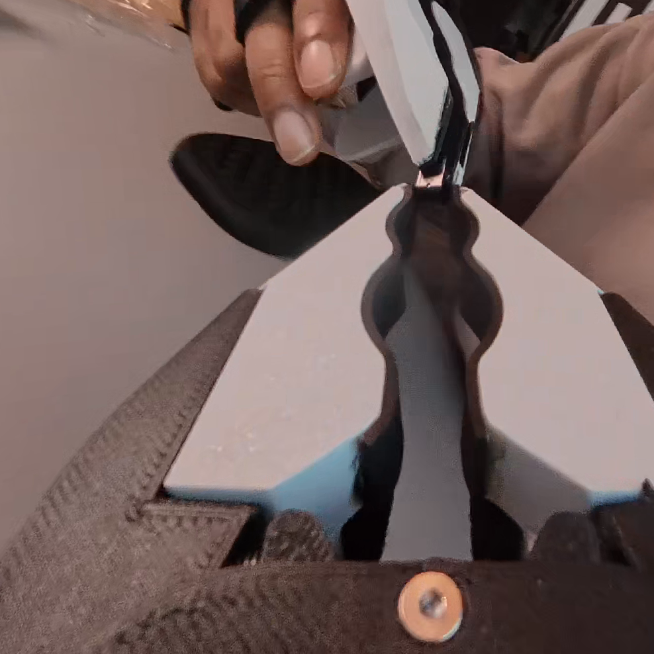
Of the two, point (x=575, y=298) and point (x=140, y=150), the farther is point (x=140, y=150).
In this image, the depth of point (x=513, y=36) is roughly 251.3 cm.
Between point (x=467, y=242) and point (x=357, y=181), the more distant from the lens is point (x=357, y=181).
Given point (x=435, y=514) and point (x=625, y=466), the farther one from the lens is point (x=435, y=514).
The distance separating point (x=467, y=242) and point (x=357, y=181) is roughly 35.3 cm.
